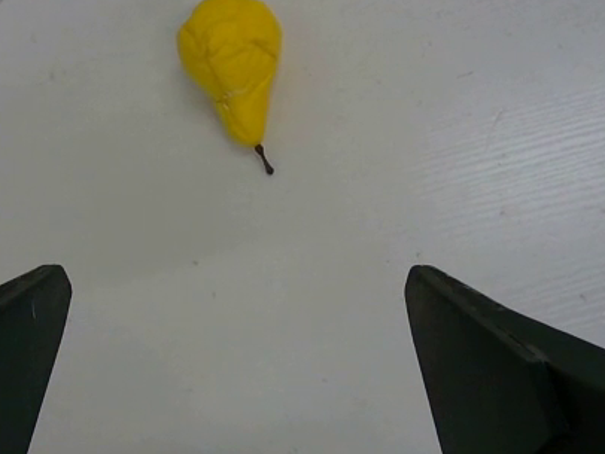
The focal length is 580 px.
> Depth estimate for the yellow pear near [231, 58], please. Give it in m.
~0.336 m
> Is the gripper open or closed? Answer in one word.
Open
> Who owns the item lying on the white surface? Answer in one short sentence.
I can't tell who owns it from the photo.
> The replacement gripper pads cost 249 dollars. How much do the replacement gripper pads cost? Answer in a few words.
249 dollars
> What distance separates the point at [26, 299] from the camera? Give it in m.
~0.121 m
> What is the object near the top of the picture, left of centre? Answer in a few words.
A yellow pear
